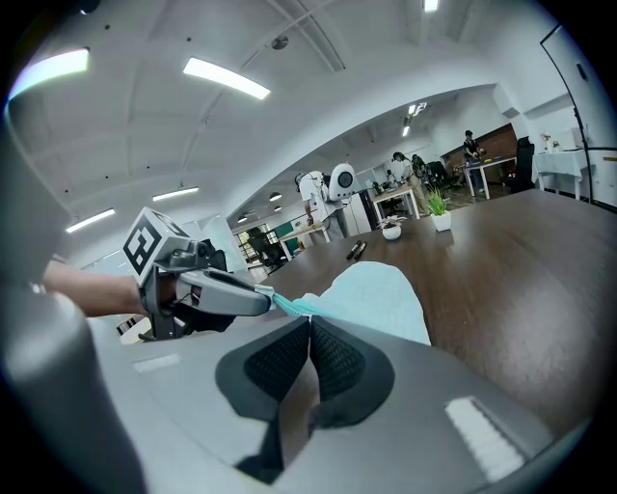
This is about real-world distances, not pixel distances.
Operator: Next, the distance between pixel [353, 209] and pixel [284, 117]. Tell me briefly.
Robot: Roughly 2.51 meters in a straight line.
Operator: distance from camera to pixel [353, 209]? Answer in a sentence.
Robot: I'd estimate 2.69 meters.
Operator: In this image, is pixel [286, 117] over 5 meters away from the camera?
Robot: no
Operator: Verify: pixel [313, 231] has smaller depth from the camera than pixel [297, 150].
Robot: yes
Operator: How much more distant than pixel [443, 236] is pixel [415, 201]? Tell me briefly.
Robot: 1.90 meters, approximately.
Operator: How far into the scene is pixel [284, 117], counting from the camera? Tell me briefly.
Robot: Maybe 2.53 meters.
